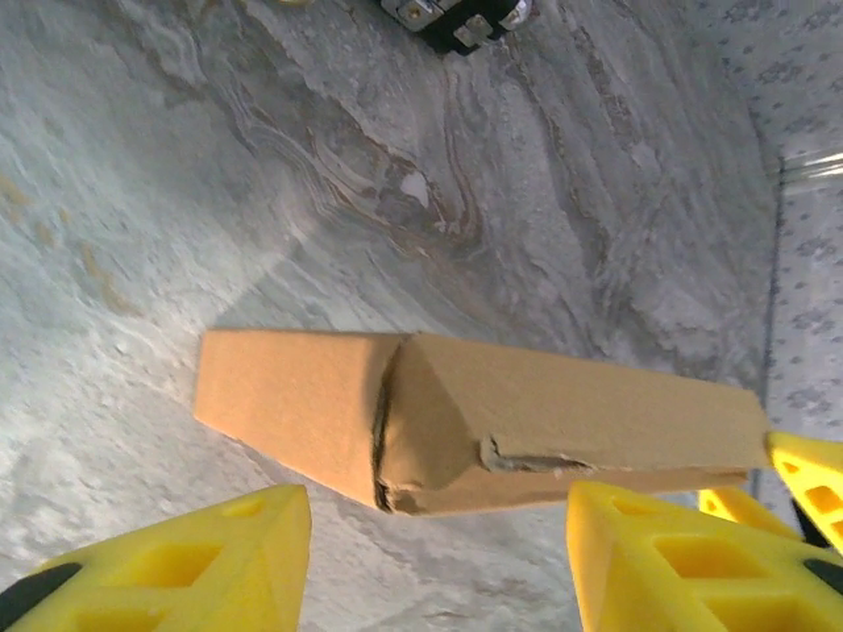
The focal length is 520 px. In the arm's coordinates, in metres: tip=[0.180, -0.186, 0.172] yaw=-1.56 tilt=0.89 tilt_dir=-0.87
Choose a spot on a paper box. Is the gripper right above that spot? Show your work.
Paper box: at (419, 424)
Spot straight below the gripper: (353, 484)
Offset right in the image ≈ 0.007 m
Offset up in the image ≈ 0.013 m
Image right, in the arm's axes = (cos(yaw), sin(yaw)) = (cos(-1.56), sin(-1.56)) = (0.011, -1.000)
Image up, in the arm's axes = (-sin(yaw), cos(yaw)) = (1.000, 0.011)
Move = offset right × image right + offset up × image up = 0.007 × (0.011, -1.000) + 0.013 × (1.000, 0.011) = (0.013, -0.007) m
New position = tip + move = (0.180, -0.186) + (0.013, -0.007) = (0.193, -0.193) m
Length of the move = √(0.013² + (-0.007)²) = 0.015 m
Lined up (within 0.02 m)? 0.015 < 0.02, so yes
